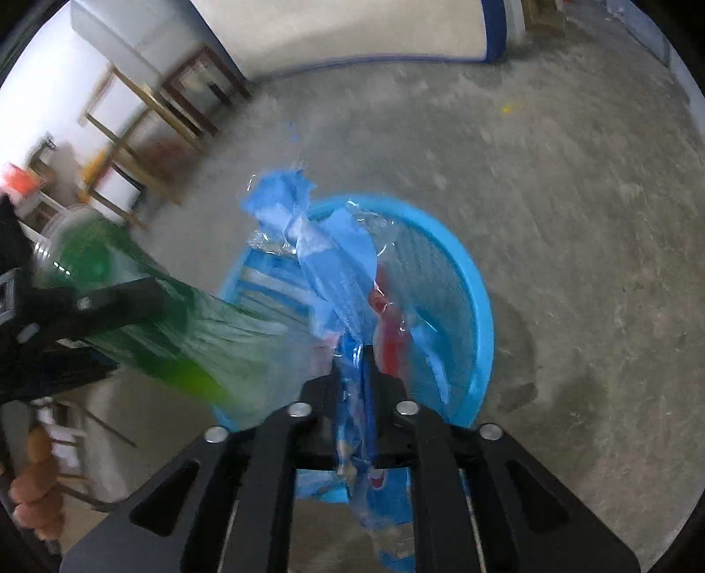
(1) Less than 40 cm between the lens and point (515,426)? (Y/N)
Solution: Y
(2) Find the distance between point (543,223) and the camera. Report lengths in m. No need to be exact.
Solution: 0.35 m or so.
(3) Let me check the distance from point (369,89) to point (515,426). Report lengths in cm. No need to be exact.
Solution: Approximately 92 cm.
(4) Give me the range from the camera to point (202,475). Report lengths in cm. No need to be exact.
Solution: I'd say 5 cm.
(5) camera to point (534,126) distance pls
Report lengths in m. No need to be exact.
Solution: Maybe 0.41 m.
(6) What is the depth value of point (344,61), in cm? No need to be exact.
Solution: The depth is 81 cm.
